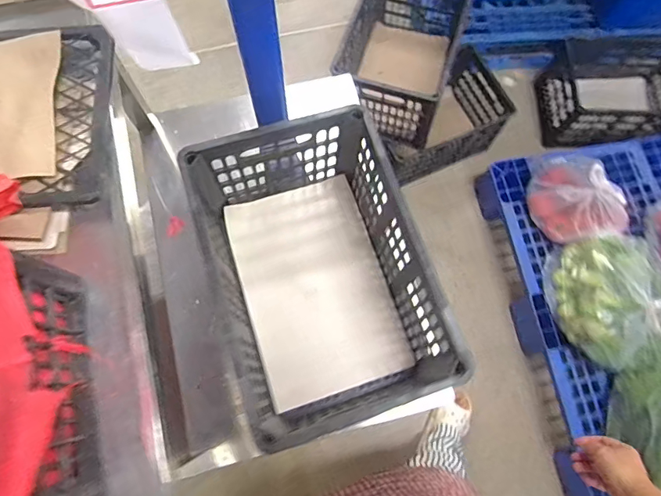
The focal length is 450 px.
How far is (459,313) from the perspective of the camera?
1434 mm

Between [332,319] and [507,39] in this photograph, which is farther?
[507,39]

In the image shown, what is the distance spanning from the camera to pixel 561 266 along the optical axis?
124.8cm

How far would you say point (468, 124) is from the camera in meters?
1.61

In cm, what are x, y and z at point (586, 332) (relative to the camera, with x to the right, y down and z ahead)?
(66.6, 22.1, 116.0)

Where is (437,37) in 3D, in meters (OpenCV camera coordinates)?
(0.344, -0.675, 1.433)

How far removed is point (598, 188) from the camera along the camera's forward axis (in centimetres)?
113.8

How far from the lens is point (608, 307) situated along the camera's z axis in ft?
3.69

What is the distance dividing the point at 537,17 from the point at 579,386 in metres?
1.30

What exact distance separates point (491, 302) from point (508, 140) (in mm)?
654

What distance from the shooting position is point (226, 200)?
78.8cm

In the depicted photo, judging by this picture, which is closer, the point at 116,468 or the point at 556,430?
the point at 116,468

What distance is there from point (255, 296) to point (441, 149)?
89.4 centimetres

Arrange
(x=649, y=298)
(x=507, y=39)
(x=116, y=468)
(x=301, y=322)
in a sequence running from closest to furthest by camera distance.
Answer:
(x=116, y=468) → (x=301, y=322) → (x=649, y=298) → (x=507, y=39)

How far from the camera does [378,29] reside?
1418 mm

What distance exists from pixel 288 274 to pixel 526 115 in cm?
124.7

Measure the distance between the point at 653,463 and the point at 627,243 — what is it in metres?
0.54

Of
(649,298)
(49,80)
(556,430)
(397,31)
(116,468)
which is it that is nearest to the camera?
(116,468)

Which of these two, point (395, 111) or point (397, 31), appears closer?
point (395, 111)

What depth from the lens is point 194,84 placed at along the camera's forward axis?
64.83 inches

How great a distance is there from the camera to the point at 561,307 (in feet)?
4.02

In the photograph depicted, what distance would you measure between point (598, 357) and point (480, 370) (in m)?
0.34

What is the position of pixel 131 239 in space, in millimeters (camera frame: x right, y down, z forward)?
(-273, -11, 619)
